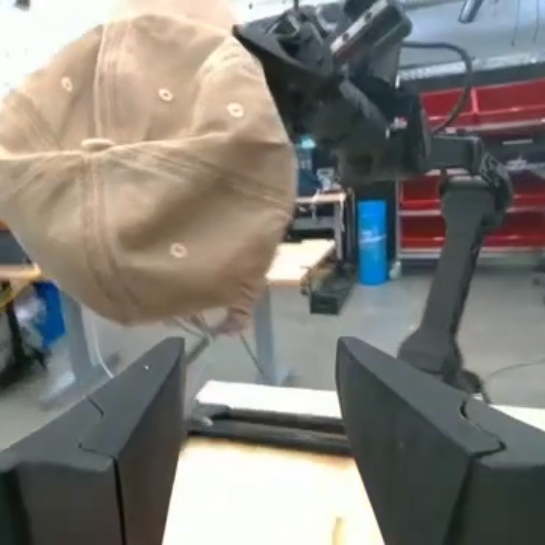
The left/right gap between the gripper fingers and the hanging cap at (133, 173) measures 0.061 m left.
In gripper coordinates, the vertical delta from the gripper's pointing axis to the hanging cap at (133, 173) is 0.014 m up.
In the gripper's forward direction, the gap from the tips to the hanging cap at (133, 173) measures 0.197 m.
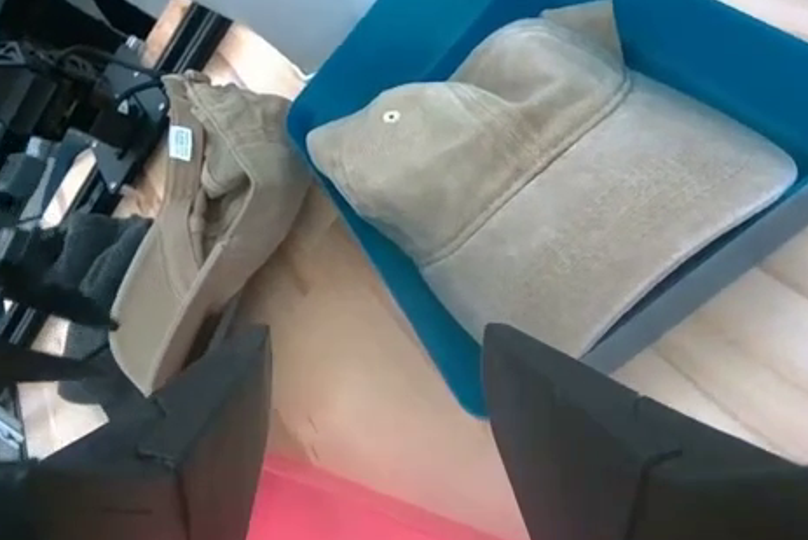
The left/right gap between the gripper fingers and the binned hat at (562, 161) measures 0.086 m right.
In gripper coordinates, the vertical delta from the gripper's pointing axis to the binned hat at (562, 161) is 0.009 m up.
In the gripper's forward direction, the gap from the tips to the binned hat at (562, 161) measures 0.136 m.
